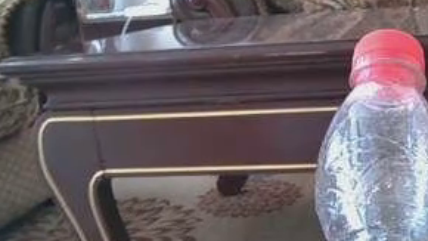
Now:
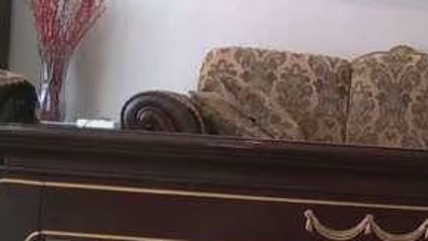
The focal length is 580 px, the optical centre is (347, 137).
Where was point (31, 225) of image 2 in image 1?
[93, 164]
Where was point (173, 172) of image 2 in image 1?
[234, 89]
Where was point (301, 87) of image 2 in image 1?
out of view
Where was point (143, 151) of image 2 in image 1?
[196, 70]
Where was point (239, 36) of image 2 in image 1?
out of view
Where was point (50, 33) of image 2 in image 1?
out of view
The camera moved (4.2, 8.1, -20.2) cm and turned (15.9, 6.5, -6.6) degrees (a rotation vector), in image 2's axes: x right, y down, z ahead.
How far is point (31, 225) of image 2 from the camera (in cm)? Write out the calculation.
Same point in image 1: (93, 164)
Lens distortion: small
Corrected for the turn = (93, 164) rotated by (-15.9, -6.5, 6.6) degrees = (-16, 301)
Disparity in y = 301 - 225 = 76 px
Pixels from centre = 301 - 137 = 164 px
Depth = (focal length * move down - pixels from centre * move ahead) / disparity = (580 * 8.1 - 164 * (-20.2)) / 76 = (4698 - (-3312.8)) / 76 = 8010.8 / 76 = 105.4 cm
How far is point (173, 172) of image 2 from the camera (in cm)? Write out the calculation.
Same point in image 1: (234, 89)
Lens distortion: small
Corrected for the turn = (234, 89) rotated by (-15.9, -6.5, 6.6) degrees = (159, 235)
Disparity in y = 235 - 172 = 63 px
Pixels from centre = 235 - 137 = 98 px
Depth = (focal length * move down - pixels from centre * move ahead) / disparity = (580 * 8.1 - 98 * (-20.2)) / 63 = (4698 - (-1979.6)) / 63 = 6677.6 / 63 = 106.0 cm
